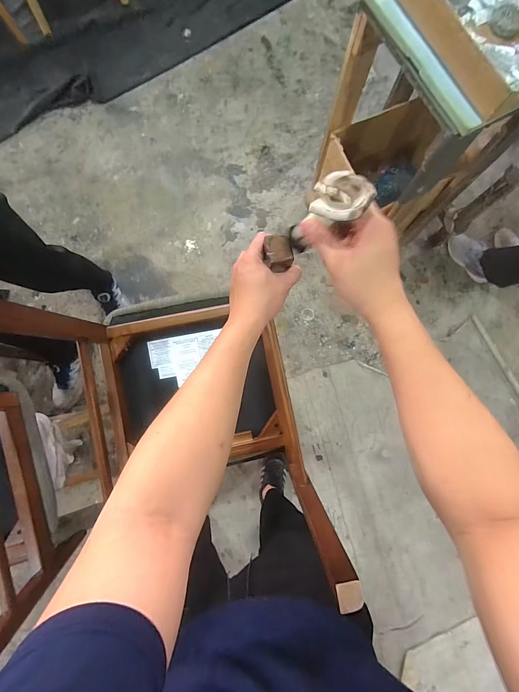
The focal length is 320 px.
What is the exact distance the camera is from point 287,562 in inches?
28.56

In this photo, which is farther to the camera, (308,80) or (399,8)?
(308,80)

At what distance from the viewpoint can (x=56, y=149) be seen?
5.305ft

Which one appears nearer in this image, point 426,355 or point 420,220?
point 426,355

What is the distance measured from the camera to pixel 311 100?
1590 millimetres

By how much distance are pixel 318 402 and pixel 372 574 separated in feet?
2.483

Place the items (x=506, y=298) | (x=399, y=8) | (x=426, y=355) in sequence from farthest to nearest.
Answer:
(x=506, y=298) > (x=399, y=8) > (x=426, y=355)

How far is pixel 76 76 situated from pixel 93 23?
301 mm

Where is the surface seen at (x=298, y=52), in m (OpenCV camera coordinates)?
(0.197, -1.482, 1.630)

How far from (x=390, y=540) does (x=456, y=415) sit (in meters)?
1.280

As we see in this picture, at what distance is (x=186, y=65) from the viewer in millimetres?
1646

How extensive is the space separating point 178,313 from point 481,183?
1.504 metres

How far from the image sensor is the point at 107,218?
1548 mm

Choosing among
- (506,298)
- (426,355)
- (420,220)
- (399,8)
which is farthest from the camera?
(506,298)

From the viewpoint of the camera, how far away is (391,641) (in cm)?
130.4

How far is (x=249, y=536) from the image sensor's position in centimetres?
131.2

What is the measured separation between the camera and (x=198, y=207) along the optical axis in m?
1.531

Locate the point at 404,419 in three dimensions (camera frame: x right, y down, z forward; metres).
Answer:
(0.163, 0.083, 0.363)

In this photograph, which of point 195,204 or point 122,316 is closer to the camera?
point 122,316

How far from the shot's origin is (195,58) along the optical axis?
164.7 centimetres

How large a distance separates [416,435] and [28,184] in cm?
195.9

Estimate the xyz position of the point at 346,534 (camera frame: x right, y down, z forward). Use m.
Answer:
(0.384, 0.826, 1.421)

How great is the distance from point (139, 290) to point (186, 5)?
1510mm
